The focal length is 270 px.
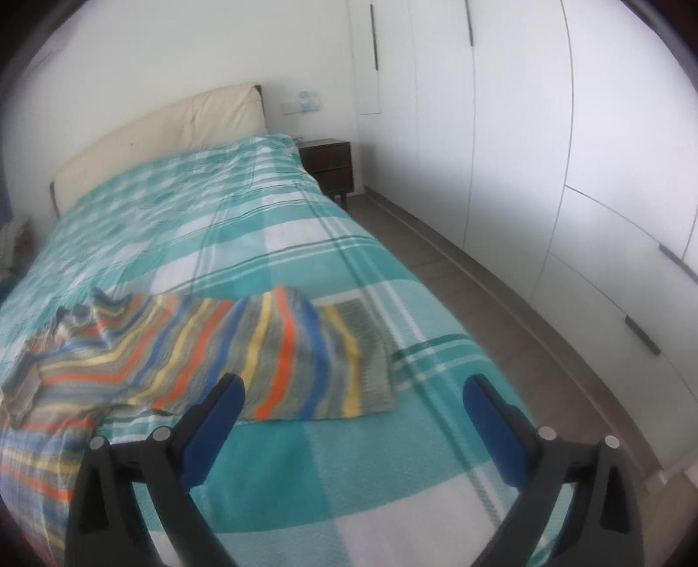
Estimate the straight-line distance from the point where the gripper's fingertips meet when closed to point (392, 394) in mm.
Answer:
43

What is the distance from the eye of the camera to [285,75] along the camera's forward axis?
1236 mm

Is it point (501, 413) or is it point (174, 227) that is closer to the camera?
point (501, 413)

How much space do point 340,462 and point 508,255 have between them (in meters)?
0.908

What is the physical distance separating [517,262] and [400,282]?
74.9 cm

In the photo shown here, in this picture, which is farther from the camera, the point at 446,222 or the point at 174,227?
the point at 446,222

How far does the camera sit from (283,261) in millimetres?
274

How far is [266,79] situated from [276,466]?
1911 mm

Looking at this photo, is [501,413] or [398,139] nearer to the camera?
[501,413]

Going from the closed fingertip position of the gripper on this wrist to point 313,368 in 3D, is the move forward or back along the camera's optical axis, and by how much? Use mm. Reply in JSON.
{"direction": "forward", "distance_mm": 47}

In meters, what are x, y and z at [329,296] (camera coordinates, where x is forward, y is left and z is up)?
(0.228, 0.020, 0.002)

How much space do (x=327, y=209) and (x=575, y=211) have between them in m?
0.630

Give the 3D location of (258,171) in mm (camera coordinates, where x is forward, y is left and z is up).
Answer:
(782, 314, 426)

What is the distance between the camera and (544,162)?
0.527 metres

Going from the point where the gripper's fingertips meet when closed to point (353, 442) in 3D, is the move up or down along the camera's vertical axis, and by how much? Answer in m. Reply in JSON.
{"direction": "down", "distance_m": 0.043}

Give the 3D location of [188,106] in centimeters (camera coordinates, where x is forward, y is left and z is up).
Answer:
(102.9, 95.2, 111.8)

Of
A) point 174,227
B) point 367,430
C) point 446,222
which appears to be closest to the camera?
point 367,430

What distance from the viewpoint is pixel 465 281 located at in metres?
1.015

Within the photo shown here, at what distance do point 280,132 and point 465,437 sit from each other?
1.860 meters

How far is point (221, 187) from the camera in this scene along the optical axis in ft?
2.246

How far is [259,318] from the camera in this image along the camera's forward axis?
0.215 meters

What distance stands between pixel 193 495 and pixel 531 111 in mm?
952

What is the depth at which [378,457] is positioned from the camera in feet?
0.415

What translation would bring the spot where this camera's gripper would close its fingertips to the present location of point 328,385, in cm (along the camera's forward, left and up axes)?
(3.6, 1.7, -1.8)

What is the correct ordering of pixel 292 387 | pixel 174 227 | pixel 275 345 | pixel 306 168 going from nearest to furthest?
pixel 292 387 → pixel 275 345 → pixel 174 227 → pixel 306 168

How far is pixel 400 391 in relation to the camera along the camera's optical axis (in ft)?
0.520

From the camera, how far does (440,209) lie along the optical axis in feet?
3.626
